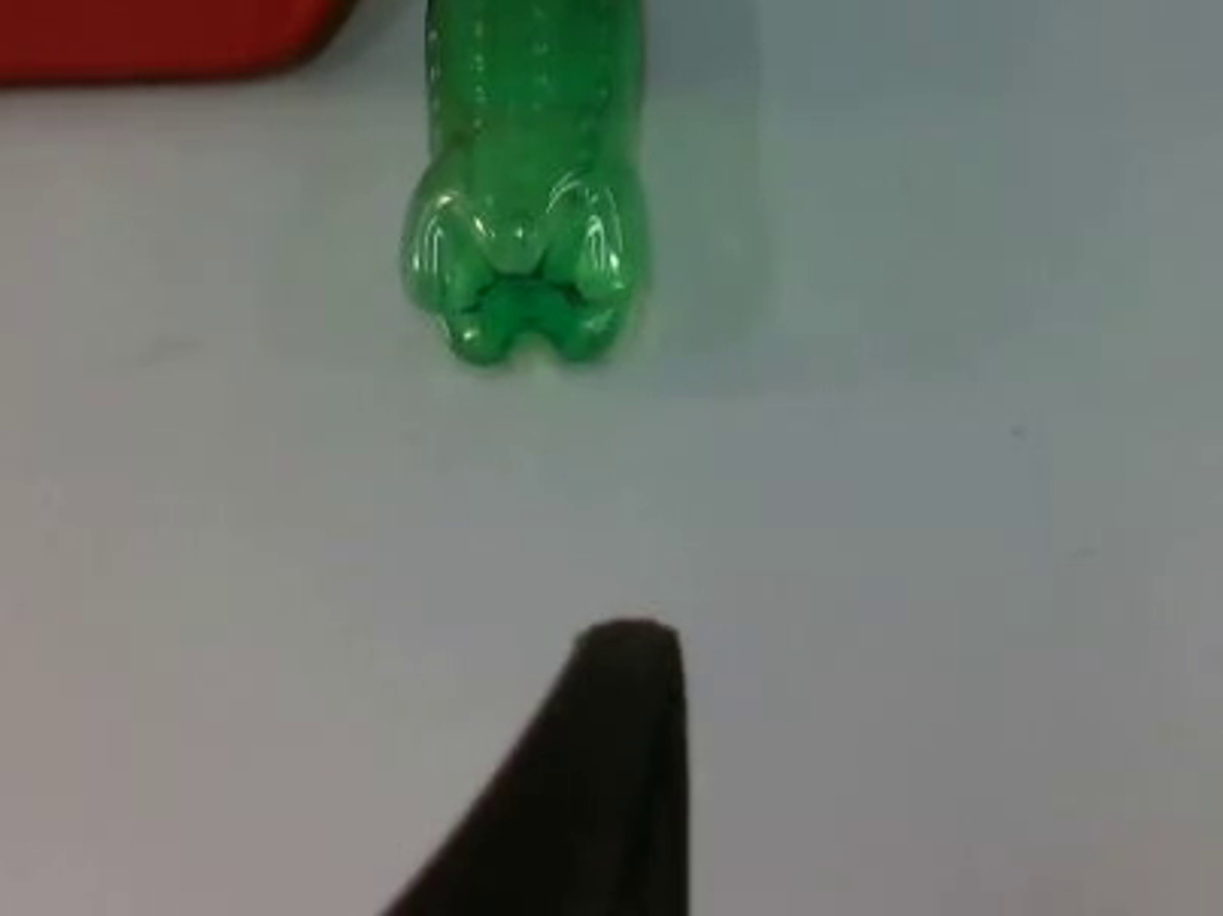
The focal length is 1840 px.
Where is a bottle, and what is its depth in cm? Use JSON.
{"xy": [529, 216], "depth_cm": 45.0}
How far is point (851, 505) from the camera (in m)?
0.451
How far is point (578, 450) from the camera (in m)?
0.463
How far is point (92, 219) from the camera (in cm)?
51.7
